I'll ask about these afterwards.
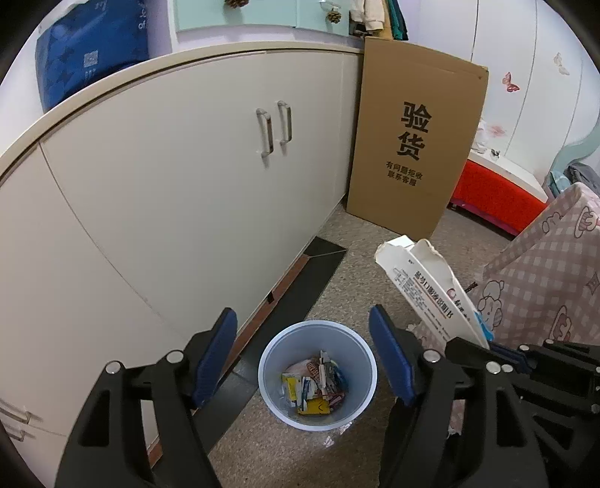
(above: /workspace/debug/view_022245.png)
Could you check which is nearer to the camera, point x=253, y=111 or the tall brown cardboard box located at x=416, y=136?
point x=253, y=111
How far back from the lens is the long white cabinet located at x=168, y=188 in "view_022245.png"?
about 0.279 m
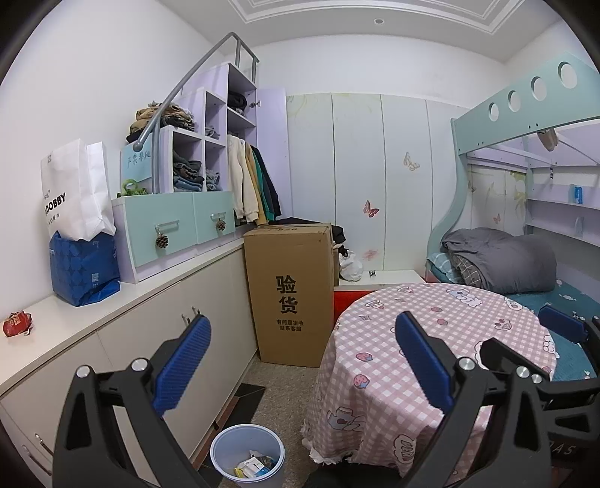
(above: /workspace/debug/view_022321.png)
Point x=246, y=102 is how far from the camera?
about 1.525 m
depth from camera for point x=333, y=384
about 0.381 m
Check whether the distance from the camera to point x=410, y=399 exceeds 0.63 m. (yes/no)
no
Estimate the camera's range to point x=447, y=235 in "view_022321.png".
about 1.572 m
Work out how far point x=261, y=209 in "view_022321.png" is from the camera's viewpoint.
about 1.365 m
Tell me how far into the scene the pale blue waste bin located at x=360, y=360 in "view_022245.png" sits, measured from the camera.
about 0.472 m
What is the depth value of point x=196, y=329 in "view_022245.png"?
about 0.458 m
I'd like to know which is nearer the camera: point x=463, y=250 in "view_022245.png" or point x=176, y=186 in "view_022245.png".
point x=176, y=186 in "view_022245.png"
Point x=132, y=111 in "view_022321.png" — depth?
about 0.798 m
